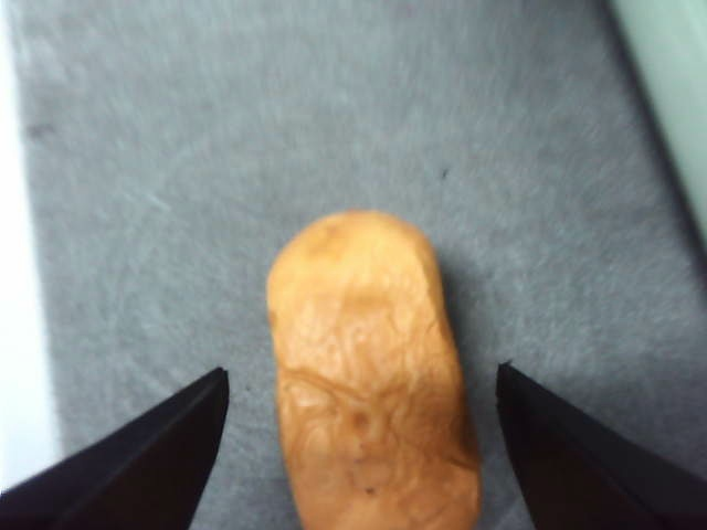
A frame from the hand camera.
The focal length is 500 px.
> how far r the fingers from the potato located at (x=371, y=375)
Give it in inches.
about 0.7 inches
